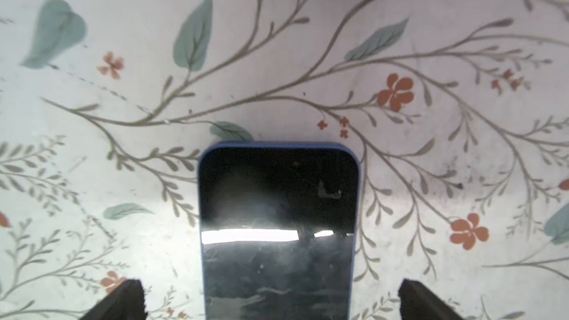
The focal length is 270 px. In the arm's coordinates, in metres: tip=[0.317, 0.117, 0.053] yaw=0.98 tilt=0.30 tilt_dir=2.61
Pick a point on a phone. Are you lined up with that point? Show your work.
Phone: pixel (278, 262)
Where the gripper would land: (275, 249)
Offset right in the picture: about 0.001 m
Offset up in the picture: about -0.007 m
Picture right, in the arm's axes = (cos(yaw), sin(yaw)) = (cos(0.98), sin(0.98)) = (0.557, 0.830)
Picture up, in the arm's axes = (-sin(yaw), cos(yaw)) = (-0.830, 0.557)
Move = offset right * picture right + offset up * picture up = 0.001 * (0.557, 0.830) + (-0.007) * (-0.830, 0.557) = (0.006, -0.003) m
New position = tip + move = (0.317, 0.117) + (0.006, -0.003) = (0.323, 0.114) m
Length of the move = sqrt(0.006^2 + (-0.003)^2) = 0.007 m
Lined up (within 0.02 m)? 0.007 < 0.02, so yes
